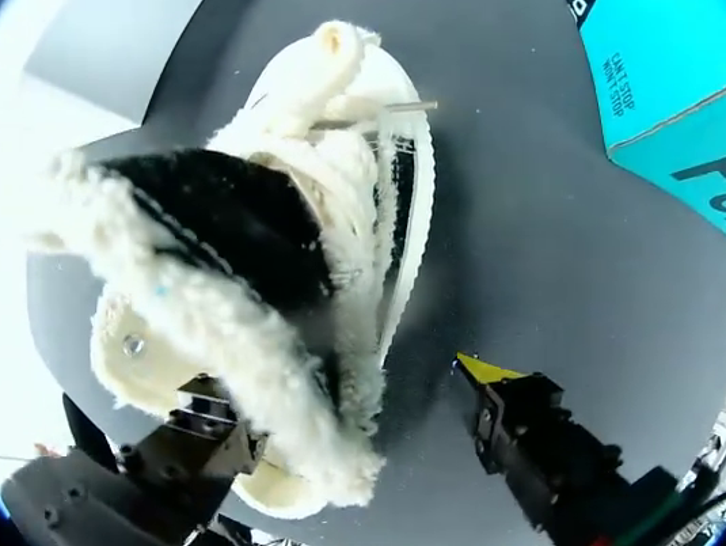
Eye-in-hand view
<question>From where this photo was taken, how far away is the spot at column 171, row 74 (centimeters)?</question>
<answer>16.3 cm.</answer>
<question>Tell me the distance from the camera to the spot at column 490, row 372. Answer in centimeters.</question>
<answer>9.2 cm.</answer>
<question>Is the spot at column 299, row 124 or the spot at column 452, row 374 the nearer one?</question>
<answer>The spot at column 299, row 124.</answer>
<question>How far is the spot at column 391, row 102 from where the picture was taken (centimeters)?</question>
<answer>9.4 cm.</answer>
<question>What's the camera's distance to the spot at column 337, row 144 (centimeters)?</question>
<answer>7.5 cm.</answer>
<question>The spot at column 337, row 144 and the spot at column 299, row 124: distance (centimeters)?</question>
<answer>1.3 cm.</answer>
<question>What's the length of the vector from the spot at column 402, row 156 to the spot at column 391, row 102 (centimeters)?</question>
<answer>2.3 cm.</answer>
